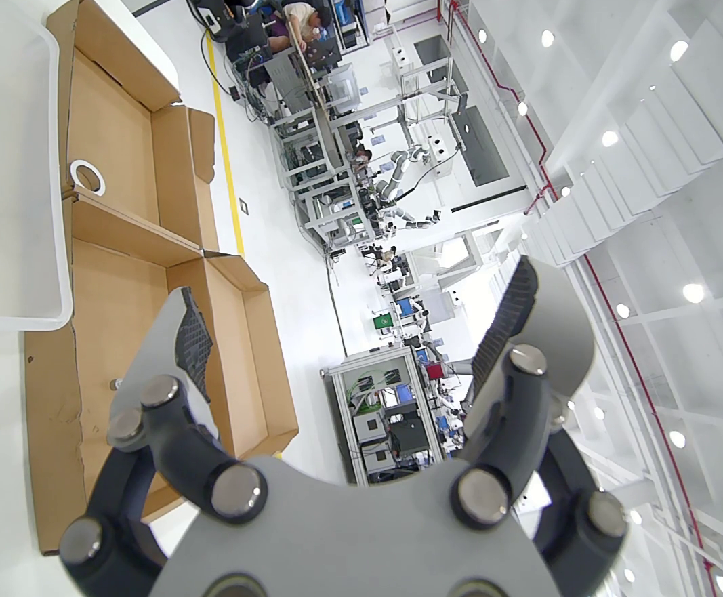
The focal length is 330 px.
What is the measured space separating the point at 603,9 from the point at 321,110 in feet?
10.777

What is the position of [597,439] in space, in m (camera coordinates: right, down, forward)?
(4.448, 2.690, 6.107)

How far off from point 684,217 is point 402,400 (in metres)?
3.587

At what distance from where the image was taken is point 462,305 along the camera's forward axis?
6095 millimetres

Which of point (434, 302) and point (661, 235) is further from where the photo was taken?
point (434, 302)

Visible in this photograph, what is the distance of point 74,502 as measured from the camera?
0.832 feet

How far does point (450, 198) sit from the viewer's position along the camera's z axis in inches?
225.40

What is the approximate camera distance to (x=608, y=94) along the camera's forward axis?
3124 mm

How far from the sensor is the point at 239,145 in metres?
2.712

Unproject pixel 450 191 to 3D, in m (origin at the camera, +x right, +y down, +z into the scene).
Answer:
(1.561, -1.943, 5.720)

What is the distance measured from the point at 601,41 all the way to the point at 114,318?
16.040 ft

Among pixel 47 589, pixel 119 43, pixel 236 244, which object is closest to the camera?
pixel 47 589

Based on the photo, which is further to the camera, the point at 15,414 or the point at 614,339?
the point at 614,339

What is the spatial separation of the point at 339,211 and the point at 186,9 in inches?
89.41

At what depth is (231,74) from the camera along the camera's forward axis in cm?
299.1

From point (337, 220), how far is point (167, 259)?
3742mm

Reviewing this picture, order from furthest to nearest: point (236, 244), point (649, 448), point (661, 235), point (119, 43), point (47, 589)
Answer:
point (649, 448) > point (661, 235) > point (236, 244) > point (119, 43) > point (47, 589)

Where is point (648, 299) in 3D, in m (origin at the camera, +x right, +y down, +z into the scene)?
(3.759, 0.034, 4.056)

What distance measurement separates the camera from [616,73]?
2.854m

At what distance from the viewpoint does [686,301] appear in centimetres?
352.8

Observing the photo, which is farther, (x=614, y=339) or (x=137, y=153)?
(x=614, y=339)

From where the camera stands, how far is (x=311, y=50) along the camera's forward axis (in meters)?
3.256

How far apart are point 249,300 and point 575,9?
4974 mm
